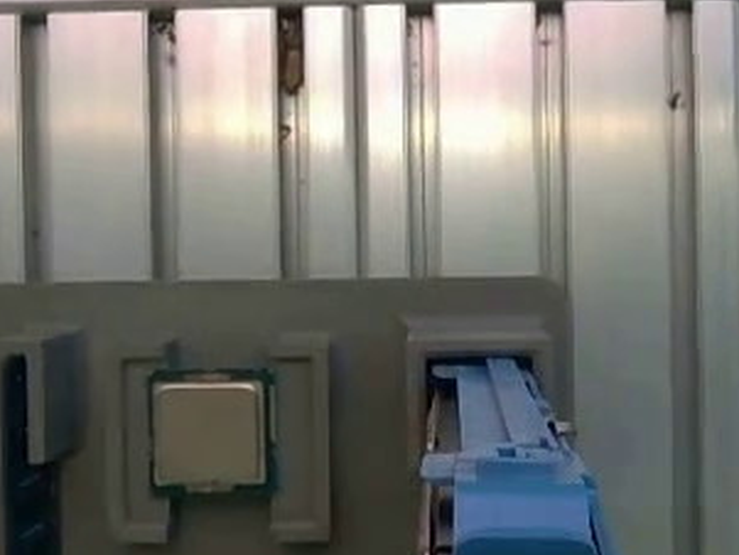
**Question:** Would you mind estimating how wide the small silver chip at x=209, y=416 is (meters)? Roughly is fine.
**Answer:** Around 0.03 m

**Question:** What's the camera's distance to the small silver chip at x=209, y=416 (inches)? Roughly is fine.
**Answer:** Around 11 in

